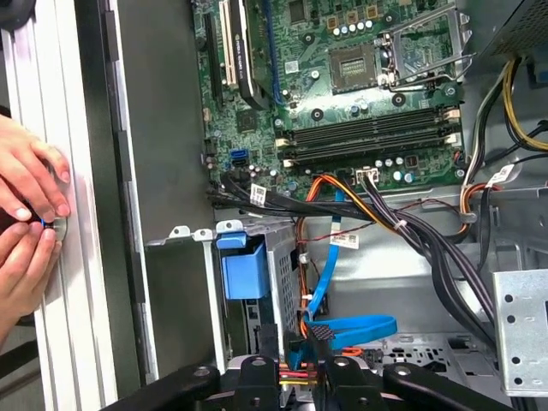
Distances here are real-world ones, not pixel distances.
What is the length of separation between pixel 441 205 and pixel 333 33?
189mm

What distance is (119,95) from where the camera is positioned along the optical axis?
8.40 inches

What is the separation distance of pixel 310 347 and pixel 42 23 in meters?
0.534

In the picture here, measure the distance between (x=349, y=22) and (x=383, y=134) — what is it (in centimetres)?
10.8

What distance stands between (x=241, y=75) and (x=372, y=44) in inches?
5.17

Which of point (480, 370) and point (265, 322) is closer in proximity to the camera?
point (265, 322)

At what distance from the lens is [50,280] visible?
45.2cm

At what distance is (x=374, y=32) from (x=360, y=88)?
0.053 metres

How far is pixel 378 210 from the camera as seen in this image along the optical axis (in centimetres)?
26.6

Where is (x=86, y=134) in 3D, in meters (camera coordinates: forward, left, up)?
(0.212, 0.116, 0.047)

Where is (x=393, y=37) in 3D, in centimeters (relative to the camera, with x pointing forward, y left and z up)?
(30.4, -11.0, 15.5)

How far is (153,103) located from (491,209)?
259 mm

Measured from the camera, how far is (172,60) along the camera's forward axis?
0.305 m

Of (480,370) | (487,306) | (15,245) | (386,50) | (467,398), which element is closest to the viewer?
(467,398)

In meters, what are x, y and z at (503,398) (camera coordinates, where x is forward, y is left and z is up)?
(0.222, -0.153, -0.125)

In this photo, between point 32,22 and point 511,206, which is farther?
point 32,22

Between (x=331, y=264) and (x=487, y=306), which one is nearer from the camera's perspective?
(x=487, y=306)

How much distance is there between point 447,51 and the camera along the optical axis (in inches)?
11.57

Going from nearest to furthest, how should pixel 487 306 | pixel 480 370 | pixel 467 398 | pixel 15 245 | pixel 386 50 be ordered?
pixel 467 398
pixel 487 306
pixel 480 370
pixel 386 50
pixel 15 245

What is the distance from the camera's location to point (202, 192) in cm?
34.2

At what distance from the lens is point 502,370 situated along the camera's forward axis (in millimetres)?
166

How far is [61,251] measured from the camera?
0.445 metres

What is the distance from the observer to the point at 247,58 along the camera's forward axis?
276 millimetres
